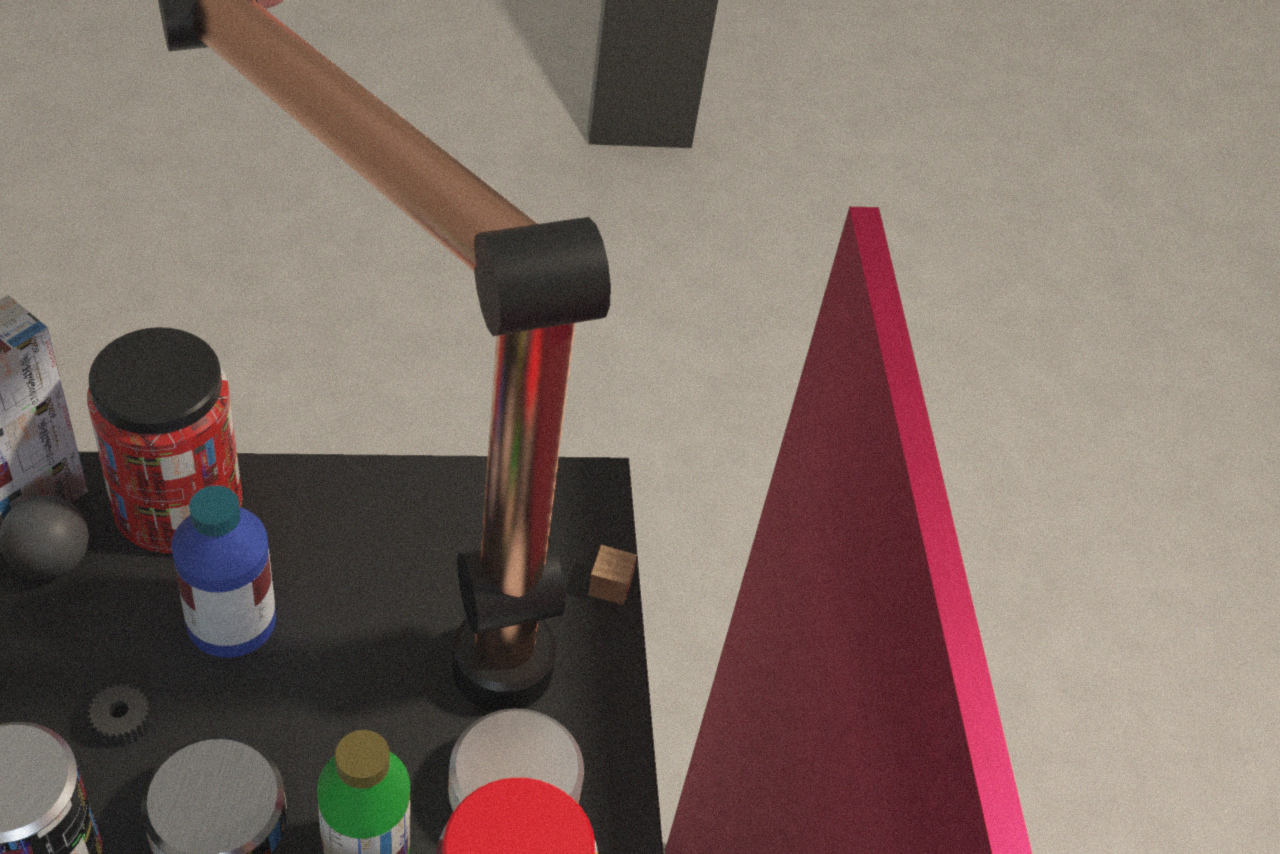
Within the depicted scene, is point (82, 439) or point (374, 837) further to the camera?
point (82, 439)

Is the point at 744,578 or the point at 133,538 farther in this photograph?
the point at 744,578

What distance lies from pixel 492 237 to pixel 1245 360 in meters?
1.885

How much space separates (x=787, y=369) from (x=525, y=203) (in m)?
0.481

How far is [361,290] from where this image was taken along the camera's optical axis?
7.552 feet

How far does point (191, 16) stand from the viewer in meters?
0.993

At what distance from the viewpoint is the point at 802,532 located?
1.187m

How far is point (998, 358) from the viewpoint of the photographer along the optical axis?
2357mm

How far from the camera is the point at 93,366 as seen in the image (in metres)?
1.053

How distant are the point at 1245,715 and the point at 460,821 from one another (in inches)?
55.91

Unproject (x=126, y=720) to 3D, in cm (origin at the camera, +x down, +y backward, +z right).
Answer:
(18.7, -104.2, -32.7)

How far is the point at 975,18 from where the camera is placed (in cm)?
287.5

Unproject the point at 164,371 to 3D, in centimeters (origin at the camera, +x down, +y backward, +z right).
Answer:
(-3.6, -105.7, -30.7)

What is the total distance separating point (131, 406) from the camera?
1.036 m

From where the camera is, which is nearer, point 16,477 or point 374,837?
point 374,837

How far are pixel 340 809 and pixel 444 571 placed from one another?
25.7cm

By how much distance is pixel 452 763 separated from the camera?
102.9 centimetres
